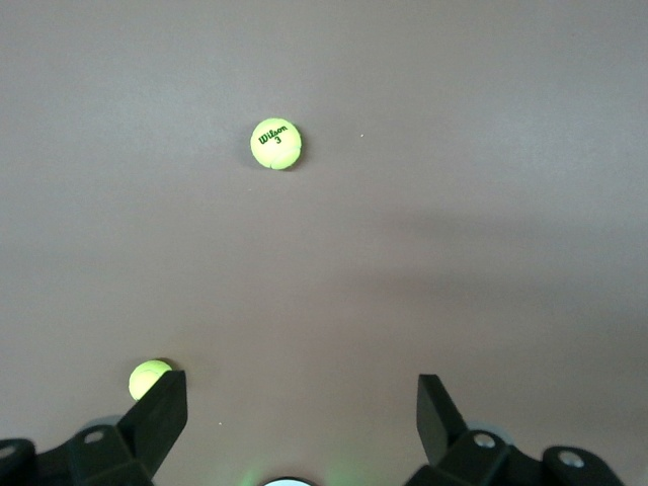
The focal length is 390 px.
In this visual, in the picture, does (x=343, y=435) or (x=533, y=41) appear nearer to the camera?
(x=533, y=41)

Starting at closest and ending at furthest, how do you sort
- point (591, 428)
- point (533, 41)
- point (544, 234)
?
1. point (533, 41)
2. point (544, 234)
3. point (591, 428)

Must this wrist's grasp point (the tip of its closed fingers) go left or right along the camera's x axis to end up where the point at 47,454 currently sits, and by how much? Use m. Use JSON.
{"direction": "left", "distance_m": 0.065}

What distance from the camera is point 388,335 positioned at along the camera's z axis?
2.079 feet

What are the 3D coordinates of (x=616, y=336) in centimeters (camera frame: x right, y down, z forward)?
(47.2, 14.6, 63.5)

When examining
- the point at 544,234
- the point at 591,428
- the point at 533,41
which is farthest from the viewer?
the point at 591,428

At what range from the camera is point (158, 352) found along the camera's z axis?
0.639 metres

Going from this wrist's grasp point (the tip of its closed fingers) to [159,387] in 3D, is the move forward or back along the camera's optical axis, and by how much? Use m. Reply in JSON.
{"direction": "back", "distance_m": 0.026}

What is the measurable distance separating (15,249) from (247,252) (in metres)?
0.360

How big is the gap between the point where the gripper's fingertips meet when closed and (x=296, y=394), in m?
0.526

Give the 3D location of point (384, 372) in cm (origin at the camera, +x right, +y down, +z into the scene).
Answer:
(9.4, 20.6, 64.7)

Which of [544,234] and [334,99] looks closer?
[334,99]

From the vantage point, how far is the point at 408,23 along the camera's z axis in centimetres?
53.7

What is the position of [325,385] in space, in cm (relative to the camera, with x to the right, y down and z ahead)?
(-0.3, 22.9, 65.1)

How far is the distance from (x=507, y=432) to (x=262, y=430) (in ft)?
1.385

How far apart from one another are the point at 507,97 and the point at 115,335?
703 mm

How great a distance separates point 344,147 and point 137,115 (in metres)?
0.303

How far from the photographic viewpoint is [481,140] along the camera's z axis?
0.570m

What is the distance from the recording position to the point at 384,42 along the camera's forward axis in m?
0.542

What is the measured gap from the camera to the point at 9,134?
1.858ft

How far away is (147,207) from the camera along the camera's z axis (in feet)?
1.933

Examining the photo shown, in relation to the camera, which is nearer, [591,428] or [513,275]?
[513,275]

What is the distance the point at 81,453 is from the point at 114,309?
0.590 meters

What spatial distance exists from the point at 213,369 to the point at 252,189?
0.992ft

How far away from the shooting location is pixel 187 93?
55.6 centimetres

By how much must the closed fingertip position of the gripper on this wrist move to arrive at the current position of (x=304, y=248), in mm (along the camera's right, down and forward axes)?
(-25, -60, 439)

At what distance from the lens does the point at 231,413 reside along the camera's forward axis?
662mm
